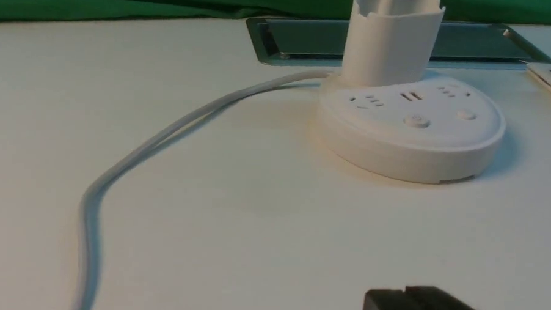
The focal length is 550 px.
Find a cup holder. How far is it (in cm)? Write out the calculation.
Pixel: (390, 37)
Edges: (350, 19), (436, 37)
Span in the image = sqrt((436 - 350)^2 + (37 - 19)^2) = 88 px
Actual span ≈ 6.6 cm
Distance from the camera = focal length * actual span / span in the image = 550 * 6.6 / 88 = 41.2 cm
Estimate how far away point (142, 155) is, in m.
0.405
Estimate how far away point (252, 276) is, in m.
0.314
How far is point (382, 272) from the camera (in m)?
0.320
